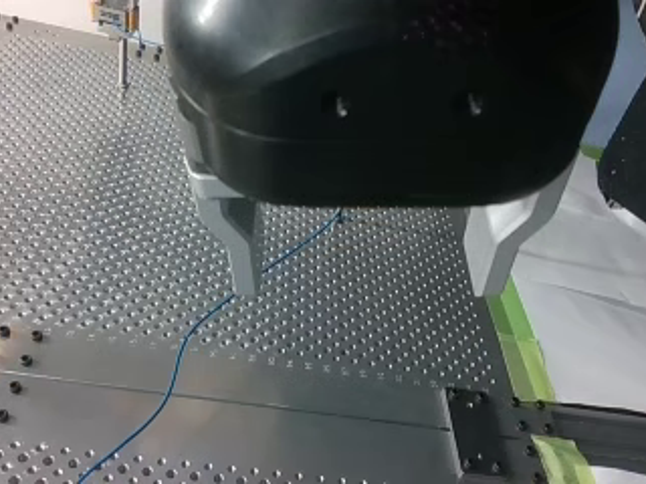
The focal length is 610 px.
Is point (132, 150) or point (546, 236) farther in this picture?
point (546, 236)

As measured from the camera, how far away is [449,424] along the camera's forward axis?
62.4 cm

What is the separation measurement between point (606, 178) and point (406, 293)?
1.893 feet

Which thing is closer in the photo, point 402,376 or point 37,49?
point 402,376

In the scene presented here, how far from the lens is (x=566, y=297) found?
83.8cm

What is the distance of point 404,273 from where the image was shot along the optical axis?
0.792 metres

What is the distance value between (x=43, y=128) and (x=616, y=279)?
0.845m

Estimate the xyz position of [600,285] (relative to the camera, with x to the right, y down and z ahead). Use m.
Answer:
(0.400, 0.063, 0.887)

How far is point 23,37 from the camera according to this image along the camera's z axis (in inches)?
40.04

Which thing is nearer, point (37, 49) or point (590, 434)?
point (590, 434)

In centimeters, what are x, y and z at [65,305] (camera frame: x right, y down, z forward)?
(-26.2, 6.5, 62.5)

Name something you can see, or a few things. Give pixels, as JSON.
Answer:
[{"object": "blue cable", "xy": [182, 343]}]

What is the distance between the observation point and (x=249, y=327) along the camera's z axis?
659mm

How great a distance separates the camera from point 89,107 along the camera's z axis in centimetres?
90.7

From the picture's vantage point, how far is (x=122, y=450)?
20.50 inches

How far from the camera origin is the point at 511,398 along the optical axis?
67.1 cm

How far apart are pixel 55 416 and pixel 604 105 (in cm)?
123.6

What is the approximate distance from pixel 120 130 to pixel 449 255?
0.498 meters
